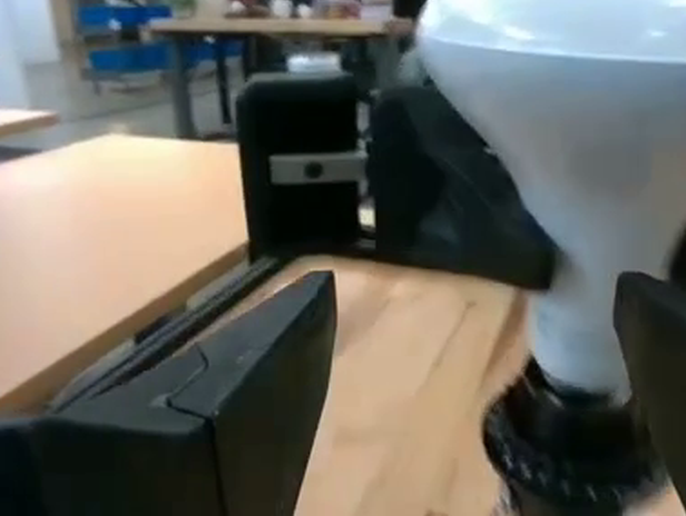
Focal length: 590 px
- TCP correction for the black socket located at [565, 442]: 2.9 centimeters to the right and 6.5 centimeters down
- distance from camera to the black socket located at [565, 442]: 16.2 centimeters
